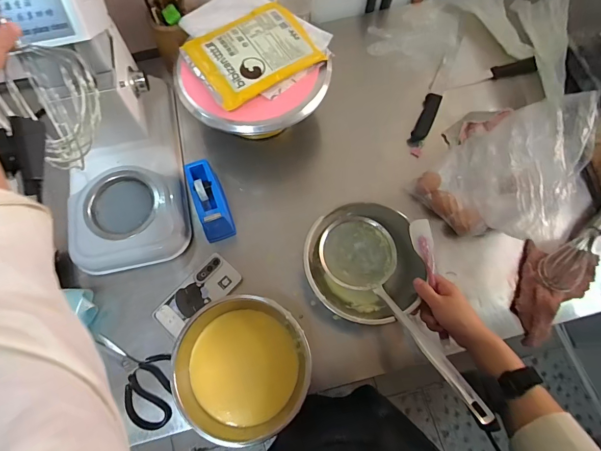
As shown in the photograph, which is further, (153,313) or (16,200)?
(153,313)

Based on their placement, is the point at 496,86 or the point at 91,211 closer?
the point at 91,211

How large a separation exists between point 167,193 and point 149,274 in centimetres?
15.7

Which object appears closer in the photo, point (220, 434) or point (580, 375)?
point (220, 434)

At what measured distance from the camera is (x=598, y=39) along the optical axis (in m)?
0.796

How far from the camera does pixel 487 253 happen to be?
70.6 cm

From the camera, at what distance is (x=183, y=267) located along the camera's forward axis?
2.207ft

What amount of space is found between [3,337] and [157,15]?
68.1cm

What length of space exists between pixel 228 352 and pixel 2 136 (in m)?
0.436

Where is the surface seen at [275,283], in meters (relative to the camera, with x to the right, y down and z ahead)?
(-0.047, 0.106, 0.652)

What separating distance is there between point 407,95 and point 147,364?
0.778m

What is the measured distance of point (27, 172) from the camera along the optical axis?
12.08 inches

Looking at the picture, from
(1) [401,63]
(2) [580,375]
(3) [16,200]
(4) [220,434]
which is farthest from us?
(2) [580,375]

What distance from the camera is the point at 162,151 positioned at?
68.8 centimetres

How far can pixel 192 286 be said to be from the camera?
0.639 meters

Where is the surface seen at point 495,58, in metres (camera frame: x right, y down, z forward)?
(0.455, -0.392, 0.862)

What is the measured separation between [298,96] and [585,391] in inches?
58.09

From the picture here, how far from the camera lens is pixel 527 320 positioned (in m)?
0.648

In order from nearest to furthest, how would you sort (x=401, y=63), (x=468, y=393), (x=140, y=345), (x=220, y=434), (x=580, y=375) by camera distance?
1. (x=468, y=393)
2. (x=220, y=434)
3. (x=140, y=345)
4. (x=401, y=63)
5. (x=580, y=375)

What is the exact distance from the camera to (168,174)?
26.82 inches

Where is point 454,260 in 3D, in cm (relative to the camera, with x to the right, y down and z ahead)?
(29.2, 6.7, 69.4)

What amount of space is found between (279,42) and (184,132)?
27.4cm

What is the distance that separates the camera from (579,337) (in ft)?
4.323
